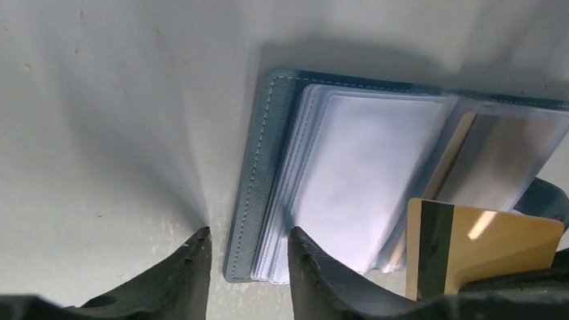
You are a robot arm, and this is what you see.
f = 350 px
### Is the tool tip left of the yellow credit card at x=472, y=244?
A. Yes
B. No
A

